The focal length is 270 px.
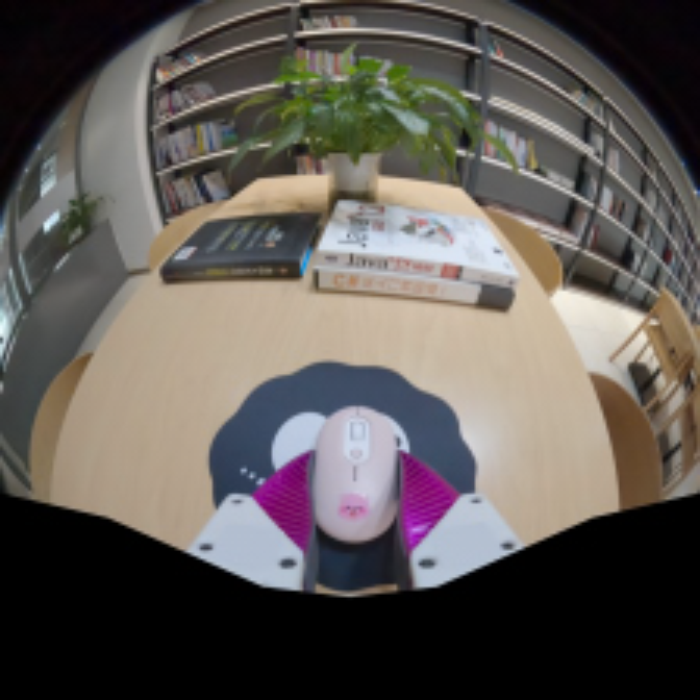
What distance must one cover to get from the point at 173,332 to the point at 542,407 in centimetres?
44.1

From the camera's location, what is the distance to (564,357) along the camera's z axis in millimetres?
279

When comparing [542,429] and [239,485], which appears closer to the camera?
[239,485]

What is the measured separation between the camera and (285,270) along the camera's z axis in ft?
1.146

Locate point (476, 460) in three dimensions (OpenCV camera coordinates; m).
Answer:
(0.107, 0.095, 0.202)

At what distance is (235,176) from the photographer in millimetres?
1674

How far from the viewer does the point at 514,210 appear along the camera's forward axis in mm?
1538

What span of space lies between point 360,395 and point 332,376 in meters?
0.033

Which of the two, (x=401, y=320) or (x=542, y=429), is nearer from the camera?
(x=542, y=429)

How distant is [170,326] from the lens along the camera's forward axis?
302 mm

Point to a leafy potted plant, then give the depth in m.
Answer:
(354, 120), 0.286 m

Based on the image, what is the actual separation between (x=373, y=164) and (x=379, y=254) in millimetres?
264

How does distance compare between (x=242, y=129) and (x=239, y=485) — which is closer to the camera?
(x=239, y=485)

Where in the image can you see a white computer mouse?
(354,476)

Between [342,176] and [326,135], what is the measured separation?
14.3 centimetres

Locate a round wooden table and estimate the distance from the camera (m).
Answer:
(189, 376), 0.253 m

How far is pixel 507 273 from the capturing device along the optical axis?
301 mm

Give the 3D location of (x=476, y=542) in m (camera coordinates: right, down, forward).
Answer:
(0.042, 0.064, 0.065)

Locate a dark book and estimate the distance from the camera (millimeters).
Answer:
[242,245], 376 millimeters

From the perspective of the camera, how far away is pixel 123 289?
177.7cm

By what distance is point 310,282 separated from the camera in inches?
14.01
